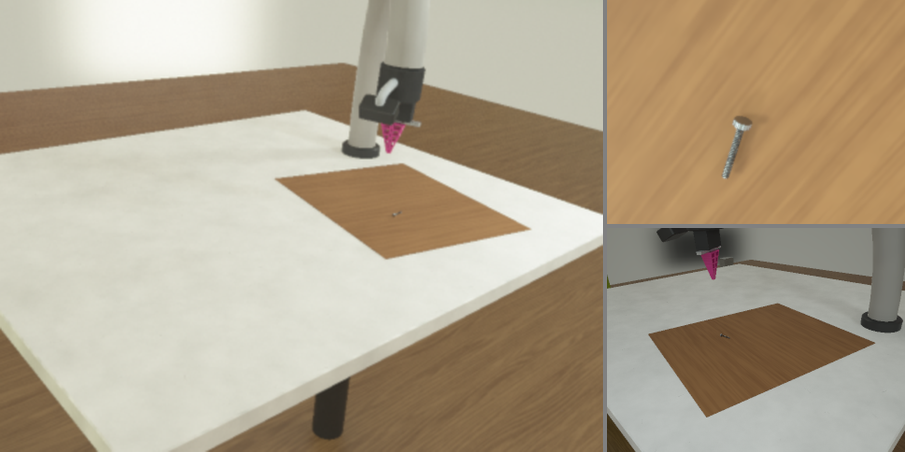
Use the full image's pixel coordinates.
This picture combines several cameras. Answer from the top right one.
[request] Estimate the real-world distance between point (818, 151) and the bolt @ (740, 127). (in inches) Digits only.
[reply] 1.3
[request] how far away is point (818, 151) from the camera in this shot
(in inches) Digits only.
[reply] 9.0
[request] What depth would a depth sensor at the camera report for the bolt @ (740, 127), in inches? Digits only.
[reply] 8.7
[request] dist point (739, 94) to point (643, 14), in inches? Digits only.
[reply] 1.7
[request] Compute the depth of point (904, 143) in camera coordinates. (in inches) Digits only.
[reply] 8.9
